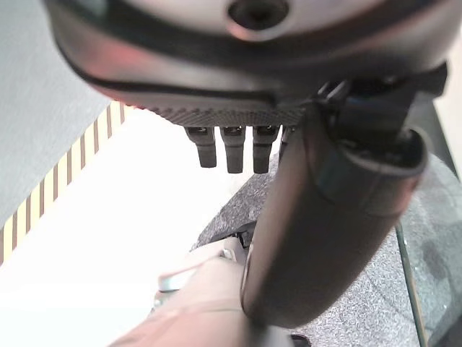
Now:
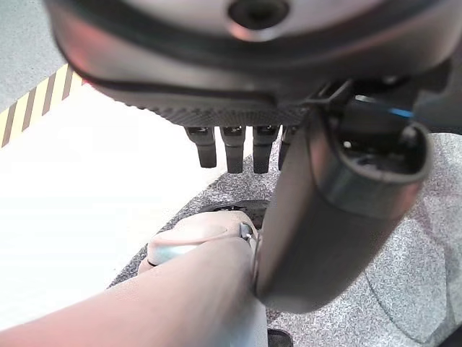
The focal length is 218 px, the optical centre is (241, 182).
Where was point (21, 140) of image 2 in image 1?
[57, 209]
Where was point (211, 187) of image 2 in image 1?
[215, 219]
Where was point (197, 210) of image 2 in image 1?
[207, 241]
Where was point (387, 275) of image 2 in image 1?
[386, 271]
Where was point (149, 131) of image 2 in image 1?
[156, 181]
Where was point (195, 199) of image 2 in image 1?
[204, 231]
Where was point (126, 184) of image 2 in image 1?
[146, 229]
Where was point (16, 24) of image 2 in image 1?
[34, 113]
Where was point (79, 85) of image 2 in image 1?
[94, 154]
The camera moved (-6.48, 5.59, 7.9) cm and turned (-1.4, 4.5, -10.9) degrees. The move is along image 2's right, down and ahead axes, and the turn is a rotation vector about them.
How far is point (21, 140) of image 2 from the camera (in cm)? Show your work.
Match in image 1: (57, 209)
Lens distortion: small
Corrected for the turn = (57, 209) rotated by (1.4, -4.5, 10.9) degrees = (24, 166)
Shift in y = 166 - 140 = 26 px
Pixels from centre = 166 - 182 = -16 px
Depth = (focal length * move down - pixels from centre * move ahead) / shift = (218 * 5.59 - (-16) * 7.9) / 26 = (1218.62 - (-126.4)) / 26 = 1345.02 / 26 = 51.7 cm
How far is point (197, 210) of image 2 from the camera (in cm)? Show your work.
Match in image 1: (207, 241)
Lens distortion: small
Corrected for the turn = (207, 241) rotated by (1.4, -4.5, 10.9) degrees = (179, 227)
Shift in x = 179 - 197 = -18 px
Pixels from centre = 179 - 241 = -62 px
Depth = (focal length * move right - pixels from centre * move ahead) / shift = (218 * (-6.48) - (-62) * 7.9) / (-18) = (-1412.64 - (-489.8)) / (-18) = -922.84 / (-18) = 51.3 cm
